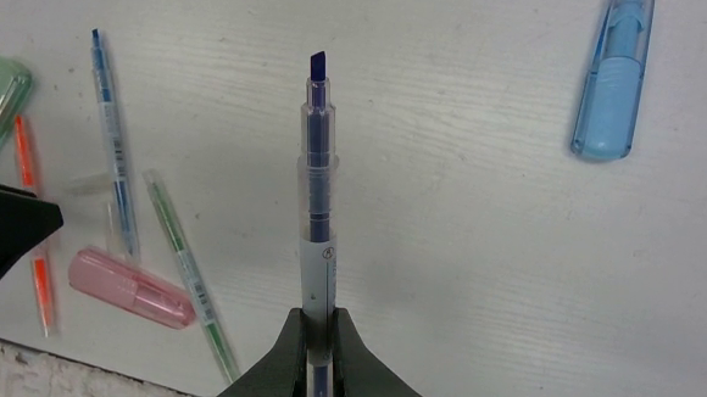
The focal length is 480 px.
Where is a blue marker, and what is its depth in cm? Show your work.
Position in the image: (106, 102)
Opposite edges: (94, 29), (133, 260)
Apparent size = √((133 - 94)² + (260 - 29)²) = 234 px
Physical size ≈ 14.2 cm
Distance = focal length · physical size / apparent size = 480 · 14.2 / 234 = 29.1 cm
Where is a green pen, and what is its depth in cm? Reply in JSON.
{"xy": [163, 206], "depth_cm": 29.1}
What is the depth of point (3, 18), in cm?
30.2
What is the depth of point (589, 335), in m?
0.260
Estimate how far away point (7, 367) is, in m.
0.325
